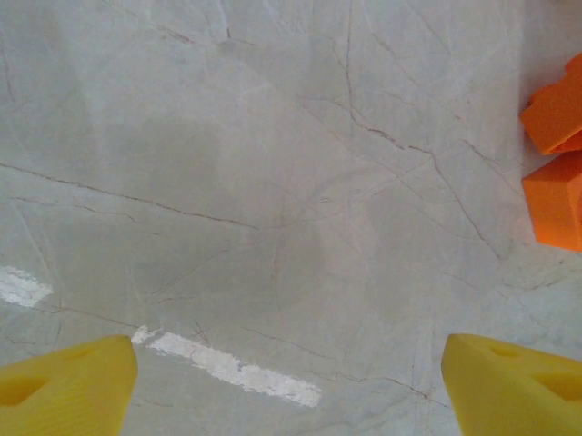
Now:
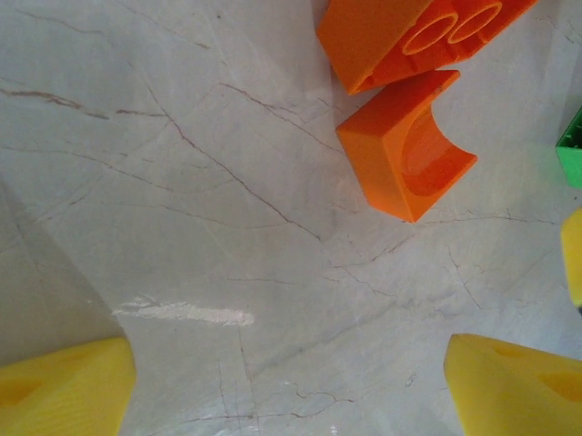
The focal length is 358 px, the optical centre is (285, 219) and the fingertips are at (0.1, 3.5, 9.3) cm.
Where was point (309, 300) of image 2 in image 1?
[484, 307]
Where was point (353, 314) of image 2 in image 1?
[513, 333]
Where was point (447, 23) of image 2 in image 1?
out of view
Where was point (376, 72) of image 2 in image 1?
[566, 141]
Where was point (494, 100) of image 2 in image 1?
out of view
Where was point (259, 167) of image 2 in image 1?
[472, 196]
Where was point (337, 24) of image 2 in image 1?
[540, 111]
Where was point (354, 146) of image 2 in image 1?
[534, 193]
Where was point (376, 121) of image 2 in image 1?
[557, 175]
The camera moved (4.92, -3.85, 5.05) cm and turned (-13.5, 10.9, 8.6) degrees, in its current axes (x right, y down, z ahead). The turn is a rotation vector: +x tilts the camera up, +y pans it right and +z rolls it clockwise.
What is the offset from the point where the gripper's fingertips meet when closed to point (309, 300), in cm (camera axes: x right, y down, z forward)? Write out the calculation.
In image 1: (484, 307)
Lens distortion: small
Without the rotation = (484, 307) rotated by (13.5, -10.9, -8.6) degrees = (403, 195)
Parallax in y = 195 - 300 = -105 px
Pixels from centre = 195 - 219 = -24 px
Depth = (focal length * move down - pixels from centre * move ahead) / parallax = (358 * (-3.85) - (-24) * 5.05) / (-105) = (-1378.3 - (-121.2)) / (-105) = -1257.1 / (-105) = 12.0 cm
Right of the camera = (x - centre x) * depth / focal length = (309 - 285) * 12.0 / 358 = 0.8 cm
Down from the camera = (y - centre y) * depth / focal length = (300 - 219) * 12.0 / 358 = 2.7 cm
Offset = (right, down, depth) - fingertips = (0.8, 2.7, 12.0) - (0.1, 3.5, 9.3) = (0.7, -0.8, 2.7) cm
Would closing now pinch that exact spot? no
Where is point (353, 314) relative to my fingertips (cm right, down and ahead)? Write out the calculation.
In image 1: (513, 333)
Lens distortion: small
Without the rotation = (513, 333) rotated by (13.5, -10.9, -8.6) degrees = (428, 213)
Parallax in y = 213 - 314 = -101 px
Pixels from centre = 213 - 219 = -6 px
Depth = (focal length * move down - pixels from centre * move ahead) / parallax = (358 * (-3.85) - (-6) * 5.05) / (-101) = (-1378.3 - (-30.3)) / (-101) = -1348 / (-101) = 13.3 cm
Right of the camera = (x - centre x) * depth / focal length = (353 - 285) * 13.3 / 358 = 2.5 cm
Down from the camera = (y - centre y) * depth / focal length = (314 - 219) * 13.3 / 358 = 3.5 cm
Offset = (right, down, depth) - fingertips = (2.5, 3.5, 13.3) - (0.1, 3.5, 9.3) = (2.4, 0.0, 4.0) cm
Would closing now pinch that exact spot? no
